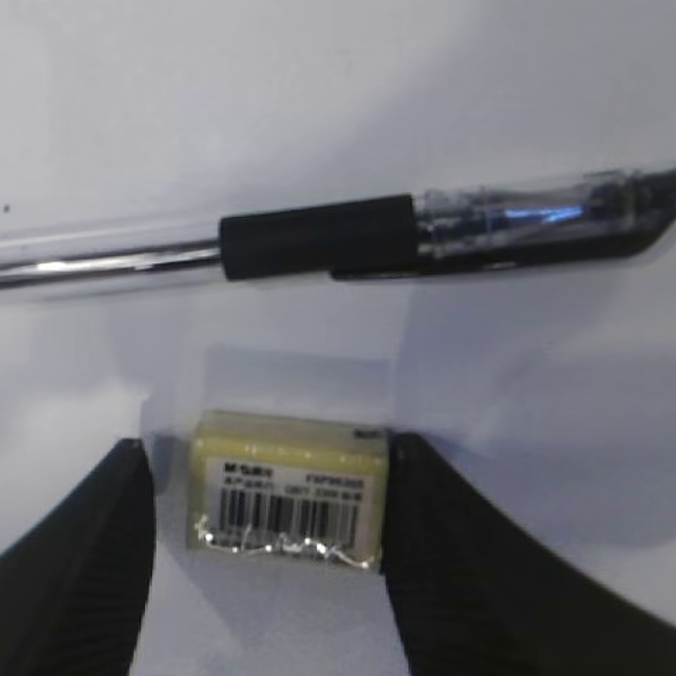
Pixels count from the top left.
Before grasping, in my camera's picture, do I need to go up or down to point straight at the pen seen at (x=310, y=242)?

up

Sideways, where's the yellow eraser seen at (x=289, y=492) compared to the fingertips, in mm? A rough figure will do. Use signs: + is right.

4

